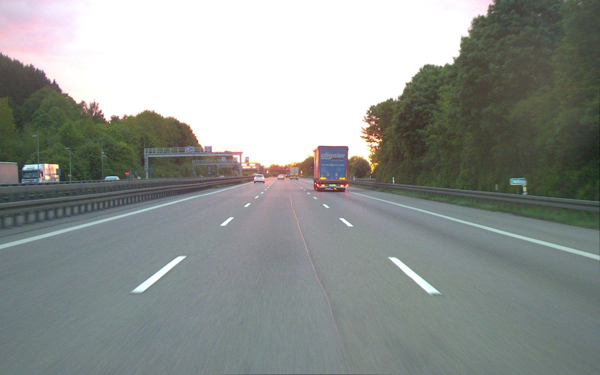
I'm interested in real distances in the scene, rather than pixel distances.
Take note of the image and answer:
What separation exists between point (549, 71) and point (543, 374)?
5357 centimetres

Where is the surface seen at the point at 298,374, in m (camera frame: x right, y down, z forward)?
(0.00, 1.47, 8.31)

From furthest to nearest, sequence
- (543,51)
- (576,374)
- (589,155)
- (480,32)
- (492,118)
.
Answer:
(480,32), (492,118), (543,51), (589,155), (576,374)

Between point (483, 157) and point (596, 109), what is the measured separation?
25712 mm

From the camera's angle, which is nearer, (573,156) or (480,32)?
(573,156)

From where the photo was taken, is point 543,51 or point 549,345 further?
point 543,51

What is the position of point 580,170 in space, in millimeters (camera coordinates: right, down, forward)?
(13275, -622, 50303)

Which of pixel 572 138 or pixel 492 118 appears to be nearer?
pixel 572 138

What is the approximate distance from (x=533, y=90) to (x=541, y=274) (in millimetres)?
51242

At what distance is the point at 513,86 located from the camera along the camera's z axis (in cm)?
6097

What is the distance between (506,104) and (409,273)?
153ft

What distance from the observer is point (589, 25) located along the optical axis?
41702 mm

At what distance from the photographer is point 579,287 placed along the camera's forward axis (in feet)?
48.5

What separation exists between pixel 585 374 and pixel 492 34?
56360mm

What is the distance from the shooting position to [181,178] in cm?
6926

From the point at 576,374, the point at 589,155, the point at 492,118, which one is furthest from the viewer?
the point at 492,118

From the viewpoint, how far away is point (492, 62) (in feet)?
204

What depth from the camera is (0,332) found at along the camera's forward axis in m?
10.2

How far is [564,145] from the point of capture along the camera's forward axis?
5174 cm

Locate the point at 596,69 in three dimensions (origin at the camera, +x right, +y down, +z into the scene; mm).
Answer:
(13989, -5310, 50171)

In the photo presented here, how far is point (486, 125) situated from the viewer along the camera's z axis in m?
66.2

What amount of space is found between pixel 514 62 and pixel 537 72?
1914 millimetres

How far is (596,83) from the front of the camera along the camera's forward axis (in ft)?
163
